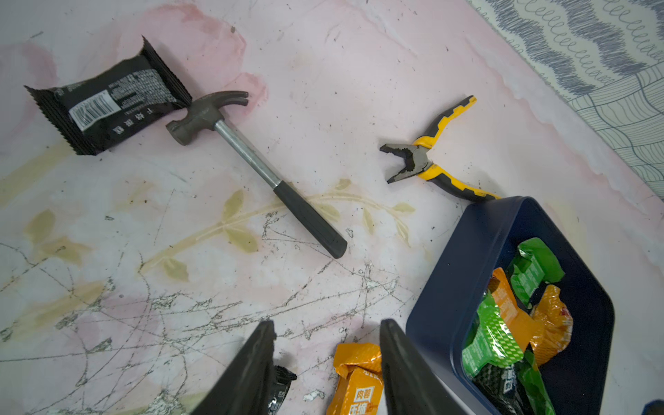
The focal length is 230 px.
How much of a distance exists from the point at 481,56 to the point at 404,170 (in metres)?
0.247

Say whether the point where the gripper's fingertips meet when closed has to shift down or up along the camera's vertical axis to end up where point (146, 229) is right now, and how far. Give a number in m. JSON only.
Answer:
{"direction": "up", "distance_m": 0.032}

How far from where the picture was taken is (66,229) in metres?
0.151

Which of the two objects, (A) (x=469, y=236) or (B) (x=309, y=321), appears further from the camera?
(A) (x=469, y=236)

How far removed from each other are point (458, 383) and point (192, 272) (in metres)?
0.225

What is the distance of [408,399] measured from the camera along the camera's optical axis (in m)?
0.067

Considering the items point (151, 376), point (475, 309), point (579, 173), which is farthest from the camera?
point (579, 173)

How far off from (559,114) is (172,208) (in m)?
0.588

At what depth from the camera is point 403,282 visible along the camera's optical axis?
23.7cm

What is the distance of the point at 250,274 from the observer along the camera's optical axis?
0.612ft

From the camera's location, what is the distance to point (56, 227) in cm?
15.0

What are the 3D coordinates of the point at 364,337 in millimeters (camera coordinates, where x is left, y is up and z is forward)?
(-34, -116, 213)

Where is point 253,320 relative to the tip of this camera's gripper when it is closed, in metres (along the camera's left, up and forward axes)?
(0.058, -0.036, 0.087)

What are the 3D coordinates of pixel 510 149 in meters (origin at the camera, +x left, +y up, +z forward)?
(-0.266, 0.071, 0.337)

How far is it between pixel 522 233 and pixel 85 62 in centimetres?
44.8

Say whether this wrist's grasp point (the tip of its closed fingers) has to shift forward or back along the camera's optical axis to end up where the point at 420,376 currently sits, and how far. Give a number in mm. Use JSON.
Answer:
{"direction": "back", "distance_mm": 30}

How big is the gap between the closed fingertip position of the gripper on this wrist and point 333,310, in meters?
0.118

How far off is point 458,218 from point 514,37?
13.86 inches

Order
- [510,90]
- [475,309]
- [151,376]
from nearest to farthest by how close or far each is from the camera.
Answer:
[151,376] < [475,309] < [510,90]

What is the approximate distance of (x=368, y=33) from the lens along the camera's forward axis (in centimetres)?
27.2

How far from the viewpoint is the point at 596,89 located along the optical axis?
0.417 metres

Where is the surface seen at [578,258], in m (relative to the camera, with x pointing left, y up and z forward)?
(-0.277, -0.059, 0.256)

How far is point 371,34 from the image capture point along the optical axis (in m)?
0.274

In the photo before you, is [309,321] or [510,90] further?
[510,90]

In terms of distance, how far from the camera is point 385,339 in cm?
8.8

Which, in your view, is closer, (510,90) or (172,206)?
(172,206)

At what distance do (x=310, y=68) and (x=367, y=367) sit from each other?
0.265 meters
